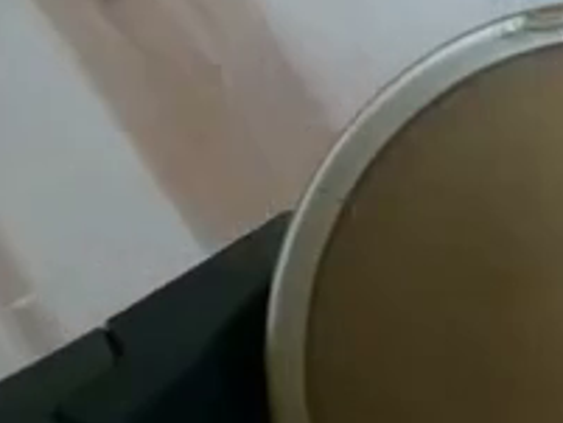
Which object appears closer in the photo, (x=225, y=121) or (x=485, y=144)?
(x=485, y=144)

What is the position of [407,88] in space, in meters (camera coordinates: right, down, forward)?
(0.011, -0.010, 0.077)

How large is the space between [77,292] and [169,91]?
0.164 ft

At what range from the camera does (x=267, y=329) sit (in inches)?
3.39

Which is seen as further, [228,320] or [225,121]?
[225,121]

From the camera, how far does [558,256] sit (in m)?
0.074

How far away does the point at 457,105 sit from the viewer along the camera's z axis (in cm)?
7.5

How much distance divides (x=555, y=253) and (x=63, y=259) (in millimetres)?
166

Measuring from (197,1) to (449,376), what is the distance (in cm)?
15.5

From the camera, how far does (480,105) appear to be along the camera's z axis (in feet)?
0.245

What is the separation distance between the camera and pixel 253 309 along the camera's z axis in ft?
0.280

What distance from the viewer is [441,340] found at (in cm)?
7.7

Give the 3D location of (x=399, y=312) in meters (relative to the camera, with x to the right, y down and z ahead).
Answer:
(0.010, 0.008, 0.078)

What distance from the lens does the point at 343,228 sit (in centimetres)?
7.8

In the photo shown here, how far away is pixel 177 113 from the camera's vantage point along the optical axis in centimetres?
21.9

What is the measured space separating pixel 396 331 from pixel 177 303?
0.063 feet

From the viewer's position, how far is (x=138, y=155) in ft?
0.723

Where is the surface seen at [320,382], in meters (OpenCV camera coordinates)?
(0.004, 0.014, 0.080)
